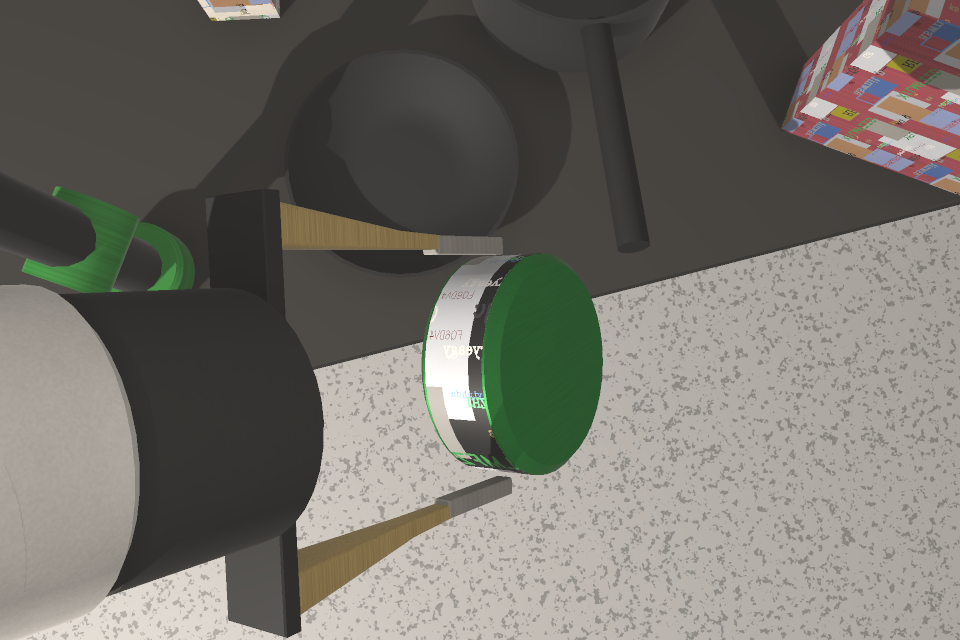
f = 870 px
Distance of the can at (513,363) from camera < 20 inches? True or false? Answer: True.
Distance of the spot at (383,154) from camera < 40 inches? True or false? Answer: True.
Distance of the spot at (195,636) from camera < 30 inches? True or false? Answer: False.
